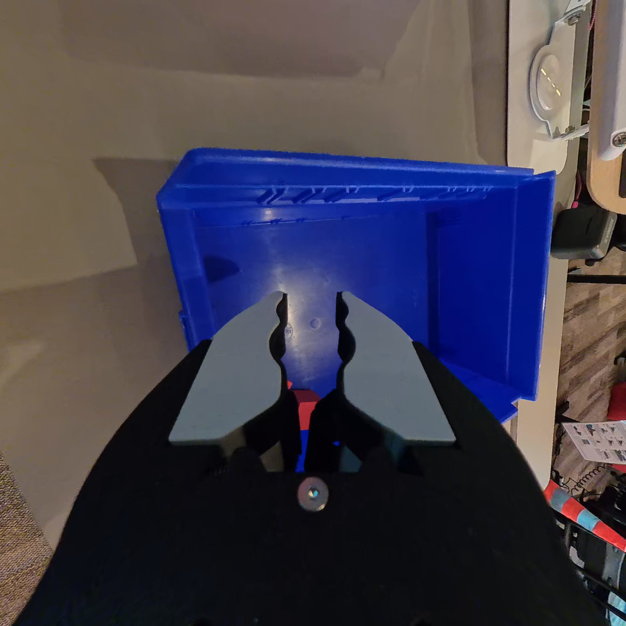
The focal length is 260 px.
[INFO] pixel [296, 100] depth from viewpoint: 21 cm
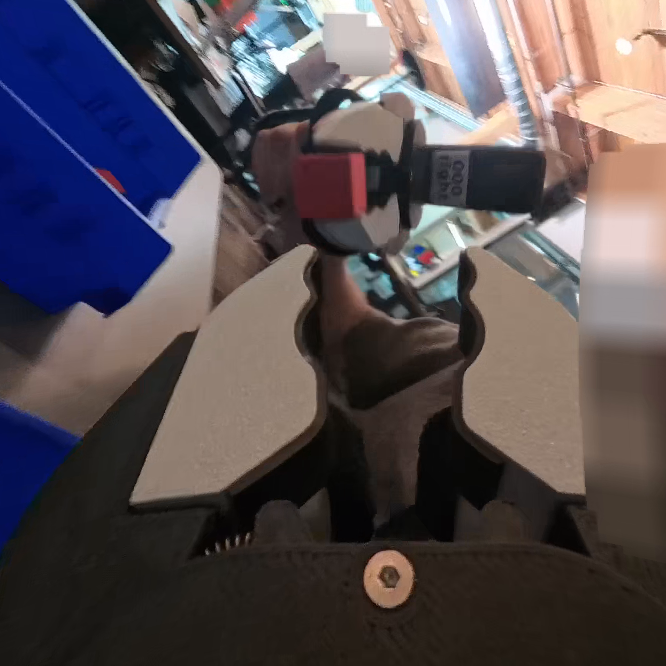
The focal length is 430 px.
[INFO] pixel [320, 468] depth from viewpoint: 8 cm
